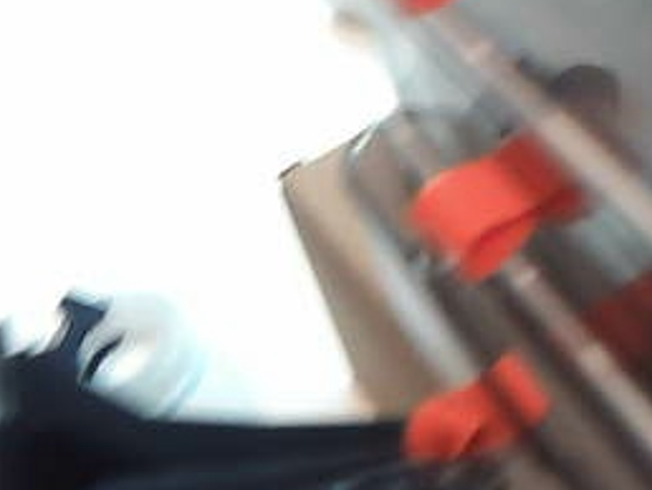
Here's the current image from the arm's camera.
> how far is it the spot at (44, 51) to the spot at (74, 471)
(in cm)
Around 40.9 centimeters
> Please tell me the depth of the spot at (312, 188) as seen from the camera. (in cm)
Around 31.1 centimeters
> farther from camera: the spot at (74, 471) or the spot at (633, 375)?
The spot at (74, 471)
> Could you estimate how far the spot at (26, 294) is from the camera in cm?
Around 45.6 centimeters
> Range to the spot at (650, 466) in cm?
Around 17.2 centimeters
